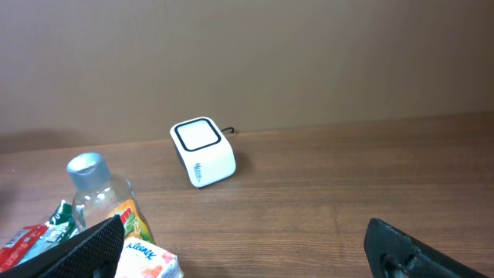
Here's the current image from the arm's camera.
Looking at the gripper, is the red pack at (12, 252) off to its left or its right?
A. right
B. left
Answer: B
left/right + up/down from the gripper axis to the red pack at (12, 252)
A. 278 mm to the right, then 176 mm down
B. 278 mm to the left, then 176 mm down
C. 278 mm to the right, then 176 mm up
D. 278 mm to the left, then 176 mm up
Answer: B
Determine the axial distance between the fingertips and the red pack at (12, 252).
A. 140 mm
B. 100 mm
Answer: A
